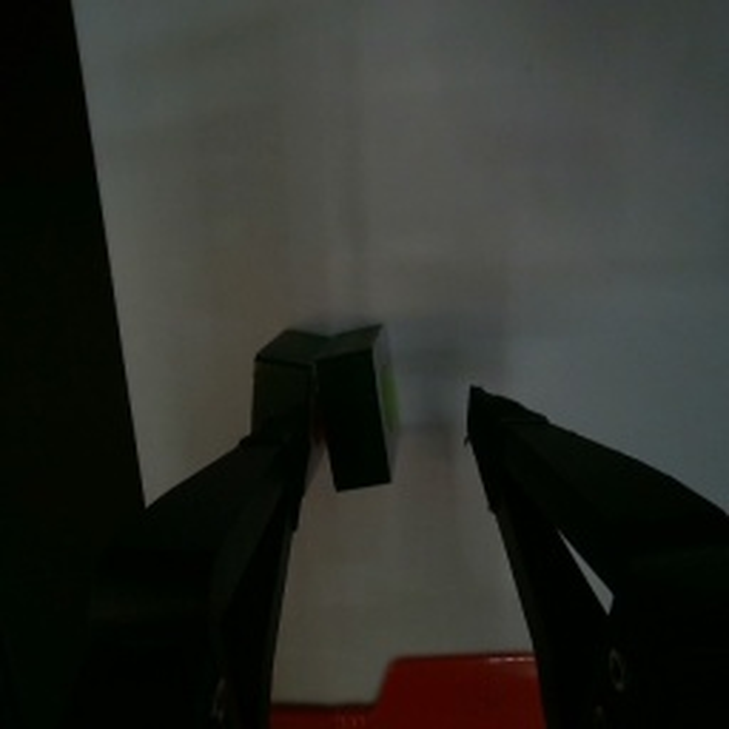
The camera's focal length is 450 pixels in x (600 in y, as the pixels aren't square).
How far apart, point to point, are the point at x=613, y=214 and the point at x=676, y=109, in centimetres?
3.0 centimetres
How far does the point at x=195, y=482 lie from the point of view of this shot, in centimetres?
9.5 centimetres
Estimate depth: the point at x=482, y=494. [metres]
0.181 metres
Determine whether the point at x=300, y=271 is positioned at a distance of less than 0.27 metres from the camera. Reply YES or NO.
YES
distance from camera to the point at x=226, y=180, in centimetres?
16.9 centimetres
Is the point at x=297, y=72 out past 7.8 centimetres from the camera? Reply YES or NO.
YES
